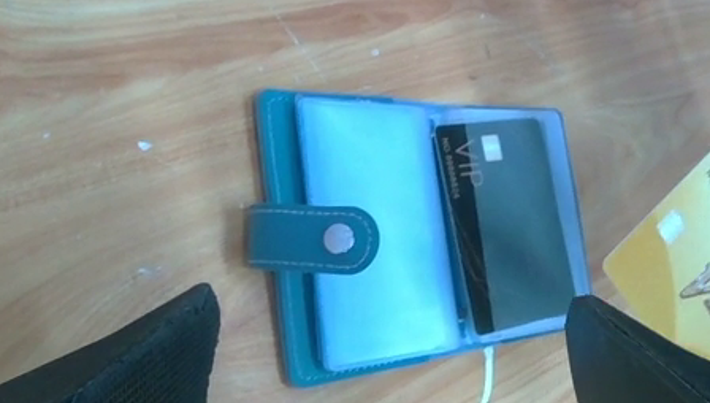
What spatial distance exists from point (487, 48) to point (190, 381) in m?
0.234

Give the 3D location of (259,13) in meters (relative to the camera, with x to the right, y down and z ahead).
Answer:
(-0.035, -0.069, 0.256)

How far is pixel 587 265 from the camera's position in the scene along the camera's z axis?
1.003 feet

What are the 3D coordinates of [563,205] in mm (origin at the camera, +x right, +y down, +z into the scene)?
(92, 2, 297)

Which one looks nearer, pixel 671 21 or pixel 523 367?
pixel 523 367

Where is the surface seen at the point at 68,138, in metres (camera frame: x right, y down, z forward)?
(-0.086, -0.019, 0.212)

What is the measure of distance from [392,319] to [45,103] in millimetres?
134

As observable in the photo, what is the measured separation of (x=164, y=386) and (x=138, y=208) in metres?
0.114

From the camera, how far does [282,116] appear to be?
24.4cm

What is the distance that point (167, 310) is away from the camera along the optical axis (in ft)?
0.443

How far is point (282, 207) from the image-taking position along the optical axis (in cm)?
22.1

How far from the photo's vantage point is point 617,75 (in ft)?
1.209

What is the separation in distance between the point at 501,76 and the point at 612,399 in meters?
0.223

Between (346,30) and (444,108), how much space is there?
5.1cm

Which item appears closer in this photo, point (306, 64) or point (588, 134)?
point (306, 64)

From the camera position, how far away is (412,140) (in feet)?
0.880

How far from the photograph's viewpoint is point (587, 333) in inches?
5.27

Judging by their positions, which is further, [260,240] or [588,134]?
[588,134]

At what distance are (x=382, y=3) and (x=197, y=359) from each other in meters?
0.196

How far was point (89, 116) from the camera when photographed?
217 millimetres

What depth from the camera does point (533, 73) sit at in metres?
0.332

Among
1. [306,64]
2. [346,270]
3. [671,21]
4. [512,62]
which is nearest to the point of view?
[346,270]

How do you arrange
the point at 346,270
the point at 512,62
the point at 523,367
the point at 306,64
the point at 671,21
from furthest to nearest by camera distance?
the point at 671,21 → the point at 512,62 → the point at 523,367 → the point at 306,64 → the point at 346,270
